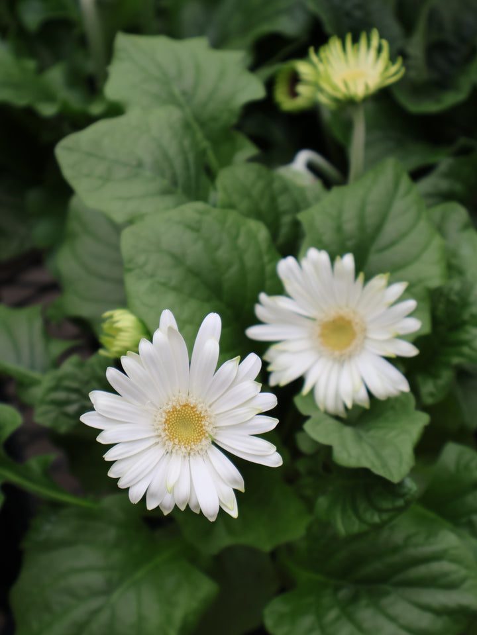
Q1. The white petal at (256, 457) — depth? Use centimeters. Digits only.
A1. 38.6

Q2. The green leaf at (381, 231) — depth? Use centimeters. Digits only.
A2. 48.3

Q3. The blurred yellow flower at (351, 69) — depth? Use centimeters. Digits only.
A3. 49.2

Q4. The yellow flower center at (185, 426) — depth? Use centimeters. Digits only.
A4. 39.3

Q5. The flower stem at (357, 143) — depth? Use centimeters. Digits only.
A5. 50.5

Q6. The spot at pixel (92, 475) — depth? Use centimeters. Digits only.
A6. 55.3

